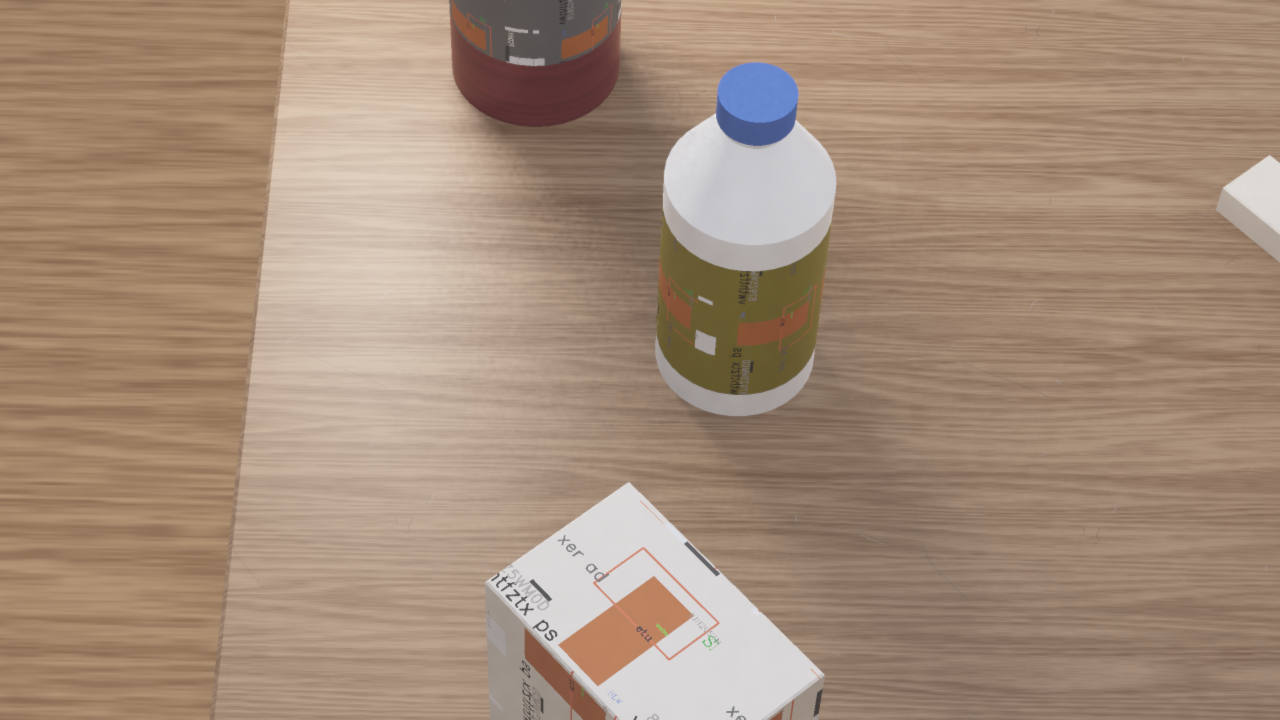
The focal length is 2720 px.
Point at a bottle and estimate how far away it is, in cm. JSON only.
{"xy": [743, 249], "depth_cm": 102.9}
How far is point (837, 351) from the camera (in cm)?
113.7
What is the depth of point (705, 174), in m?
1.02
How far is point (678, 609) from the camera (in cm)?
86.0
